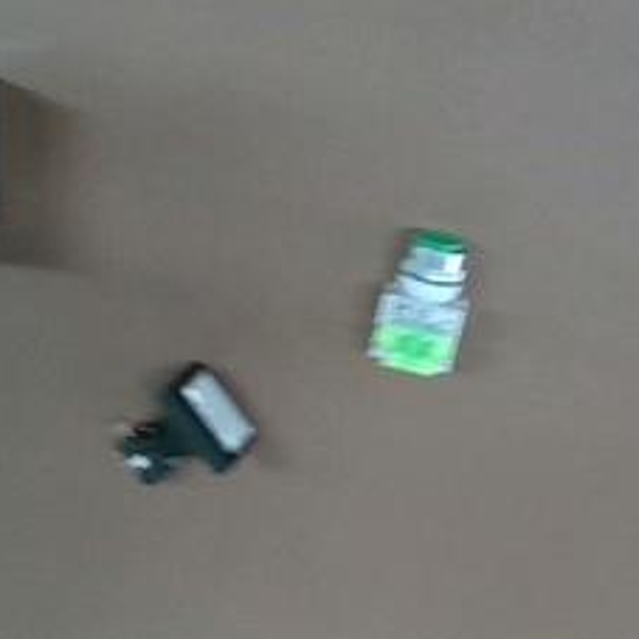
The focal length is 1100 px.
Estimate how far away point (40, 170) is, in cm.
52.3
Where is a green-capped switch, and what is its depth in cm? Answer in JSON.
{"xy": [423, 308], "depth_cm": 50.6}
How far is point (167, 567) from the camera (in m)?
0.58
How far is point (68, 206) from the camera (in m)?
0.53
